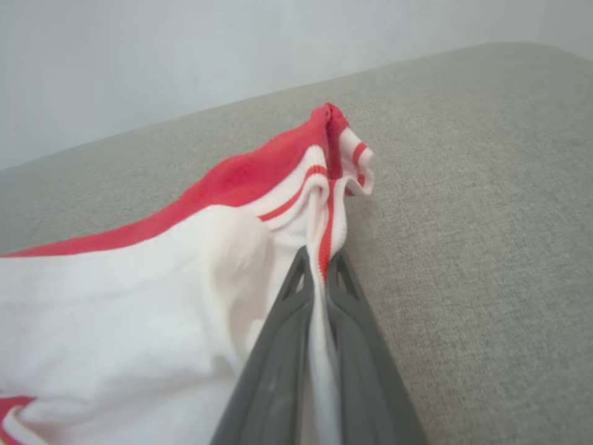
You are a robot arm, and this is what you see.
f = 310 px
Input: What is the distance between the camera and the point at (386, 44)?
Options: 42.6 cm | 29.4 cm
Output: 42.6 cm
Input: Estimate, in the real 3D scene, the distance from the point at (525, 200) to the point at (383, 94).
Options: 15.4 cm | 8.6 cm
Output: 15.4 cm
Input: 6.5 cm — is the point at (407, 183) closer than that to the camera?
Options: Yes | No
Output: No
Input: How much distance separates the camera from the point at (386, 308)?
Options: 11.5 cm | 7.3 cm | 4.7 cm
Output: 11.5 cm
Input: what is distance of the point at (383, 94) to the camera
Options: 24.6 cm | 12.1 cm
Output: 24.6 cm
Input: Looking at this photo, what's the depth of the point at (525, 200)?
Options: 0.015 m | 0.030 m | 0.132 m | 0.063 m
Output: 0.132 m
